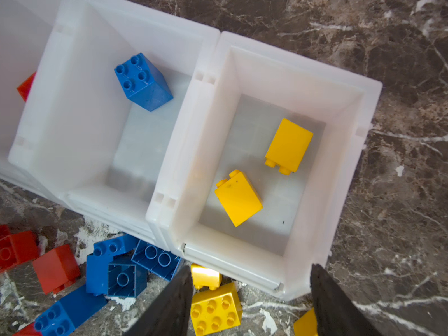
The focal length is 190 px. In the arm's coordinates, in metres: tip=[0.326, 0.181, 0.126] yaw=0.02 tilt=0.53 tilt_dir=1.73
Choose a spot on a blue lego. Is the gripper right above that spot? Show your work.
Blue lego: pixel (143, 81)
Spot straight below the gripper: (256, 223)
Gap right in the image ≈ -0.103 m
Gap up in the image ≈ 0.131 m
Image right, in the arm's axes = (cos(yaw), sin(yaw)) = (cos(0.02), sin(0.02)) = (1.000, 0.020)
Image up, in the arm's axes = (-sin(yaw), cos(yaw)) = (-0.020, 1.000)
Move = gap right * image right + gap up * image up = -0.103 * (1.000, 0.020) + 0.131 * (-0.020, 1.000) = (-0.106, 0.129) m
New position = tip + move = (0.326, 0.181) + (-0.106, 0.129) = (0.220, 0.310) m
Distance to move = sqrt((-0.106)^2 + 0.129^2) = 0.167 m
Lined up (within 0.02 m)? 0.167 >= 0.02, so no
